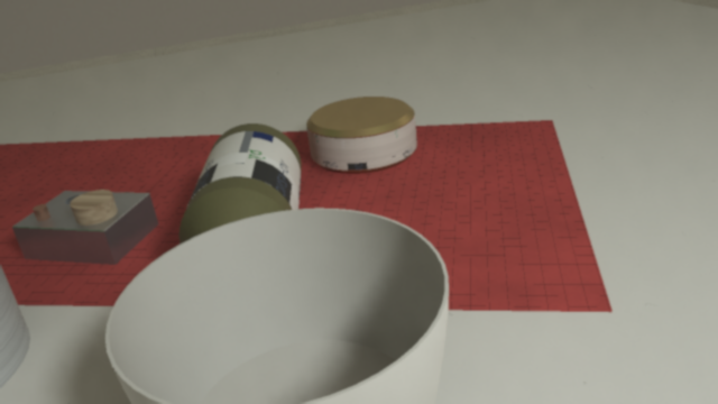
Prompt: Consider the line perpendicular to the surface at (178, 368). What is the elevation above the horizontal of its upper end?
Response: Approximately 11 deg

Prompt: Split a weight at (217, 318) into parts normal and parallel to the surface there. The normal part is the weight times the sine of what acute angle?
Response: Approximately 10 deg

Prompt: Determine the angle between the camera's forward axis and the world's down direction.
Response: Approximately 63 deg

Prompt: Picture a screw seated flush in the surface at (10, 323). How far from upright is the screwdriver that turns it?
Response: Approximately 90 deg

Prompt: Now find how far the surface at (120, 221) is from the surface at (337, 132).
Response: Approximately 161 millimeters

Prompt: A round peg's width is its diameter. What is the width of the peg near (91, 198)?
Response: Approximately 25 millimeters

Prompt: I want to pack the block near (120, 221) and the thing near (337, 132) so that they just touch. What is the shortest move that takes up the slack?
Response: Approximately 126 millimeters

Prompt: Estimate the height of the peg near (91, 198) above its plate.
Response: Approximately 12 millimeters

